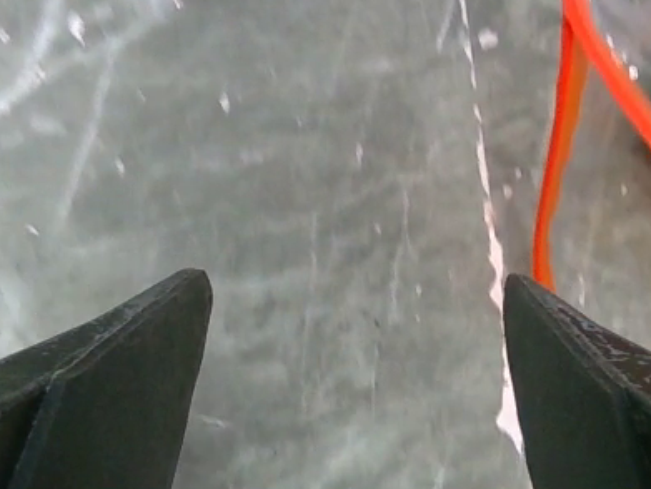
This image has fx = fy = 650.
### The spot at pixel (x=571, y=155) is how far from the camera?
24.6 centimeters.

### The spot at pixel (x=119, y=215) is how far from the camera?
19.5 centimeters.

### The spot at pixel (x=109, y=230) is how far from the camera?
19.4 centimeters.

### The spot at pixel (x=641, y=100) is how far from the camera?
16.6 centimeters.

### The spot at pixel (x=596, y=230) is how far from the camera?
24.5 centimeters.

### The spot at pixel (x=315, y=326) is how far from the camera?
20.8 centimeters.

